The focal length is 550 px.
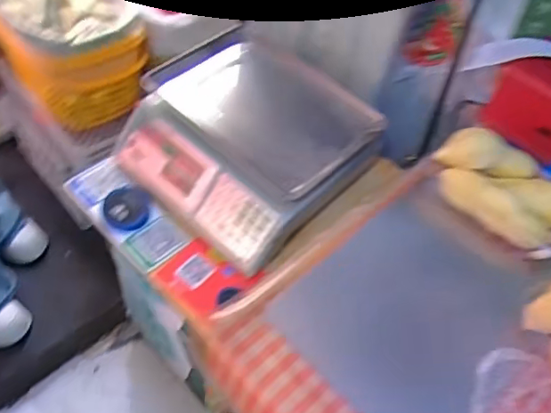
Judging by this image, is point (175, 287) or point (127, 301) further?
point (127, 301)

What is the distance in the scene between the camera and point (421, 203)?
2.687 ft

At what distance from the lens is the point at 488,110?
799 millimetres

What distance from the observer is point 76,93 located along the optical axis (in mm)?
1321

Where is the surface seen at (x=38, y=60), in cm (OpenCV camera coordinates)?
(-54.4, -33.6, 125.0)

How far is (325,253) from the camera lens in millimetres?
663

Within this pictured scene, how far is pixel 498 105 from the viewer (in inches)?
30.89

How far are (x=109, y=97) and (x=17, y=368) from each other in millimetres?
701

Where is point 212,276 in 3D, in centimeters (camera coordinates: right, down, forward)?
(-9.4, 10.4, 81.4)

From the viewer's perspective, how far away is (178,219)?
848mm

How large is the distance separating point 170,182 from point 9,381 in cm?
80.3

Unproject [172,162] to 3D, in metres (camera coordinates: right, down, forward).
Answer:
(-0.163, -0.070, 0.862)

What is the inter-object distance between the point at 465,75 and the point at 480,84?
0.029 meters

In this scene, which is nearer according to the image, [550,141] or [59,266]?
[550,141]

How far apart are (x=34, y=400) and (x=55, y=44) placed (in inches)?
33.23

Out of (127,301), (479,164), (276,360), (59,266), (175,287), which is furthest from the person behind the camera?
(59,266)

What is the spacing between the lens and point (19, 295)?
4.382 ft

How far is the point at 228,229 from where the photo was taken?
2.707ft

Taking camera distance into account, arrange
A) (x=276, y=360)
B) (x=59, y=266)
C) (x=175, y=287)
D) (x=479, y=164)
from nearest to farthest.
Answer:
1. (x=276, y=360)
2. (x=479, y=164)
3. (x=175, y=287)
4. (x=59, y=266)

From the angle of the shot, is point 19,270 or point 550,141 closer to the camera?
point 550,141

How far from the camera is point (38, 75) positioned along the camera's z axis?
127.6 cm

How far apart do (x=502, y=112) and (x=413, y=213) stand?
204 millimetres

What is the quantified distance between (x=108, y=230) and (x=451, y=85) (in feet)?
2.002
